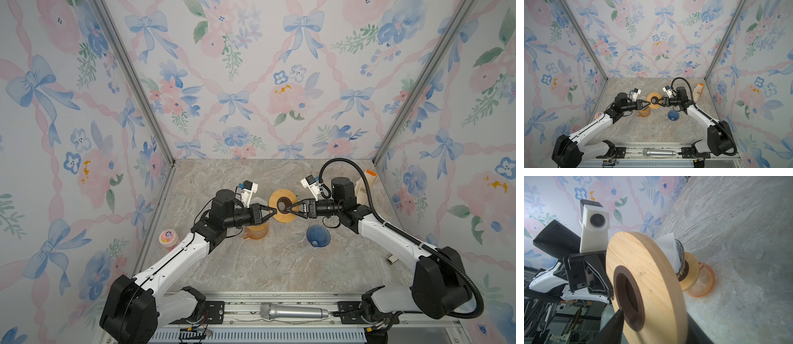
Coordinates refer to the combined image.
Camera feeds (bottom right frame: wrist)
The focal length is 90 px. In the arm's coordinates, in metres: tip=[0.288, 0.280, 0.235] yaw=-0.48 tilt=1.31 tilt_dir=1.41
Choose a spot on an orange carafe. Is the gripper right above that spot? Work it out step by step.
Orange carafe: at (700, 283)
Where the gripper would land: (727, 329)
Error right in the image ≈ -0.020 m
Error up in the image ≈ 0.110 m
Image right, in the arm's axes = (cos(yaw), sin(yaw)) = (cos(-0.48), sin(-0.48)) = (0.887, -0.462)
Image up, in the arm's axes = (-sin(yaw), cos(yaw)) = (0.462, 0.887)
Move = error right × image right + error up × image up = -0.020 × (0.887, -0.462) + 0.110 × (0.462, 0.887) = (0.033, 0.107) m
Goal = tip + move = (0.288, 0.280) + (0.033, 0.107) = (0.321, 0.387) m
Length of the move = √(0.033² + 0.107²) = 0.112 m
Lined up (within 0.02 m)? 0.112 ≥ 0.02, so no
